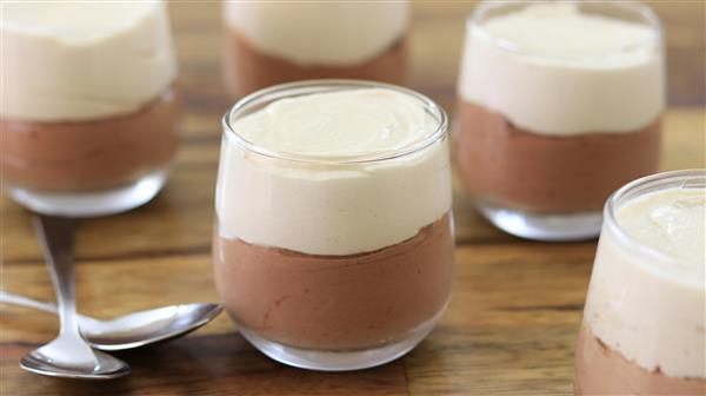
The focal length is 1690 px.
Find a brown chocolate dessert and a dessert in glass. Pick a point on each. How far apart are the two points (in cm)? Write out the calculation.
Brown chocolate dessert: at (335, 290), depth ≈ 50.9 cm
Dessert in glass: at (333, 222), depth ≈ 50.1 cm
Difference across the image ≈ 2.1 cm
Depth difference = 50.9 - 50.1 = 0.8 cm
Total distance = √(difference across the image² + depth difference²) = √(2.1² + 0.8²) = 2.2 cm
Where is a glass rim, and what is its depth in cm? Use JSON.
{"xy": [334, 86], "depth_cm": 56.2}
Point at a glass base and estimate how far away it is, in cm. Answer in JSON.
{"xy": [340, 357], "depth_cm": 52.4}
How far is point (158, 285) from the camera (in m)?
0.581
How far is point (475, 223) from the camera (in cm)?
63.1
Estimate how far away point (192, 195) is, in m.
0.650
